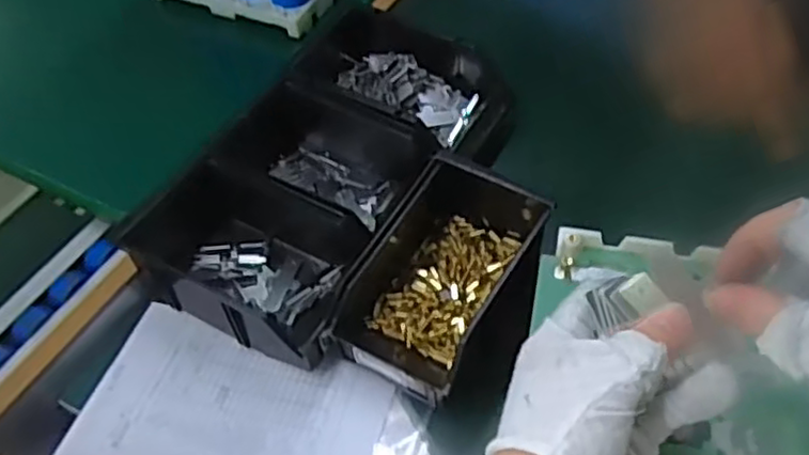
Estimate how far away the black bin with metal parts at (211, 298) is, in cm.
55.8
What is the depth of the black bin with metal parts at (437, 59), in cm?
67.3
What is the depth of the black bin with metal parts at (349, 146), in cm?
61.2
